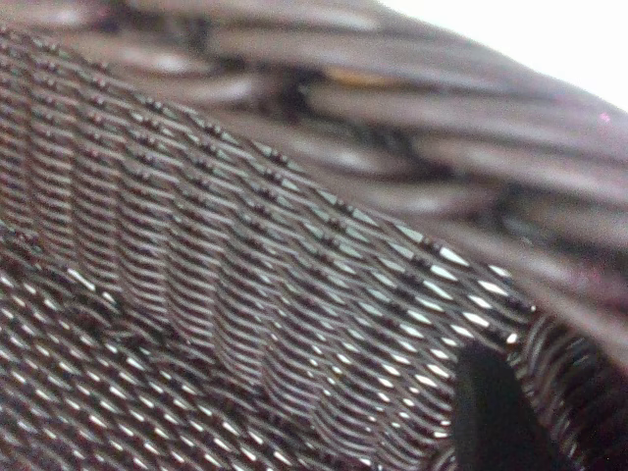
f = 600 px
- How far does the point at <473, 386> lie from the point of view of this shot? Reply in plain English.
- The estimated depth of the point at <473, 386> from the camera is 107 mm.
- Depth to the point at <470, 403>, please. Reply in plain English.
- The distance from the camera to the point at <470, 403> is 105 mm.
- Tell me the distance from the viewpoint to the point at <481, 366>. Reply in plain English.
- The point at <481, 366> has a depth from the camera of 113 mm.
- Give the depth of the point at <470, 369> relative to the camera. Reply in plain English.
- The camera is separated from the point at <470, 369> by 113 mm.
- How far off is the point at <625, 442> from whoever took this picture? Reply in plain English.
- The distance between the lens and the point at <625, 442> is 115 mm.
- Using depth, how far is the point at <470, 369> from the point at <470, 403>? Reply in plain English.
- The vector from the point at <470, 369> to the point at <470, 403> has a length of 10 mm.
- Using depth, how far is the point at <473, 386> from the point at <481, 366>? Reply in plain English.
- In the real scene, the point at <473, 386> and the point at <481, 366> are separated by 7 mm, point to point.
